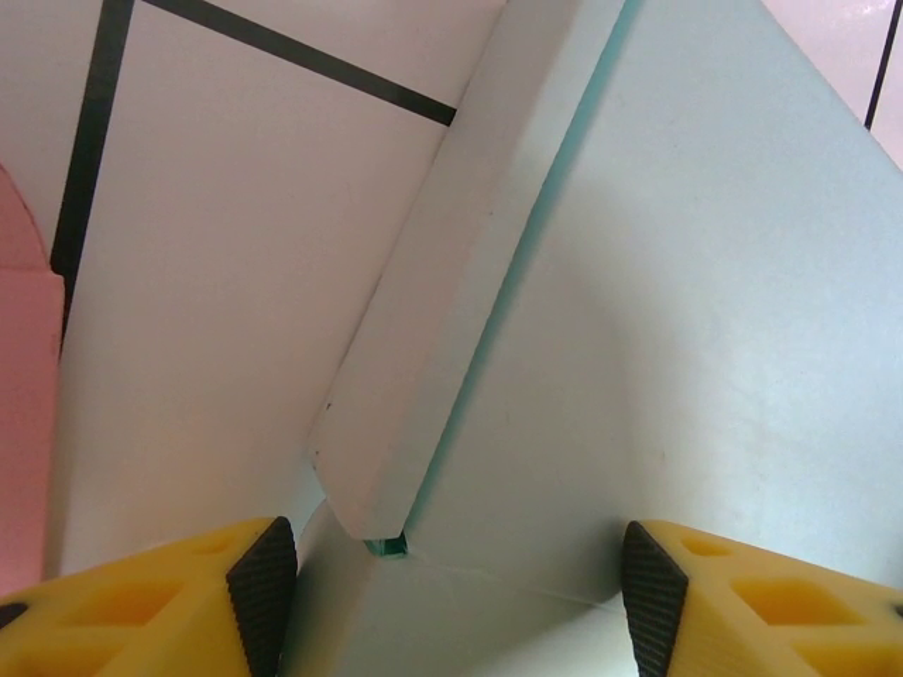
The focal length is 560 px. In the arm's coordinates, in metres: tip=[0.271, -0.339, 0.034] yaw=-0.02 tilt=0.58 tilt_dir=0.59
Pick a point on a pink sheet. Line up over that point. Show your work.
Pink sheet: at (30, 288)
Going straight down, the gripper lands at: (457, 544)
Gap right in the image ≈ -0.059 m
Gap up in the image ≈ 0.043 m
Image right, in the arm's axes = (cos(yaw), sin(yaw)) = (cos(-0.02), sin(-0.02)) = (1.000, -0.020)
Image up, in the arm's axes = (-sin(yaw), cos(yaw)) = (0.020, 1.000)
Move = gap right × image right + gap up × image up = -0.059 × (1.000, -0.020) + 0.043 × (0.020, 1.000) = (-0.058, 0.044) m
New position = tip + move = (0.271, -0.339) + (-0.058, 0.044) = (0.213, -0.295) m
Length of the move = √((-0.058)² + 0.044²) = 0.073 m
Lined up already (within 0.02 m)? 0.073 ≥ 0.02, so no
